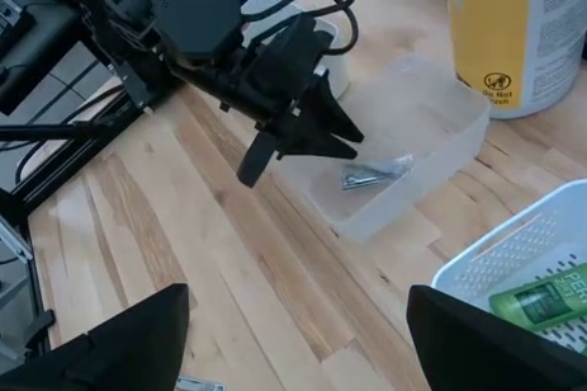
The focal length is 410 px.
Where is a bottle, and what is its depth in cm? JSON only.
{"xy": [582, 291], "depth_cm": 30.6}
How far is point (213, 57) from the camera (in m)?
0.332
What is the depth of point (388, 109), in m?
0.498
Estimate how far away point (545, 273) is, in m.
0.347
